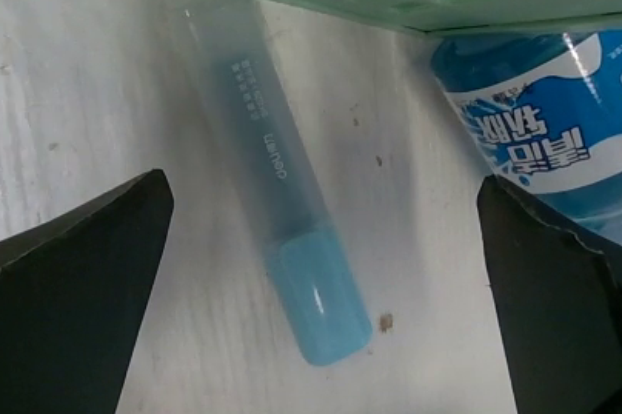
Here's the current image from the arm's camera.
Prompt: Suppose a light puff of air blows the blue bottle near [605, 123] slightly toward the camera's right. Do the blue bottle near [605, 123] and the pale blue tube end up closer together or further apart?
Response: further apart

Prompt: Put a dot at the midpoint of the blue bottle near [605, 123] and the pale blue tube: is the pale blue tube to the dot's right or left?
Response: left

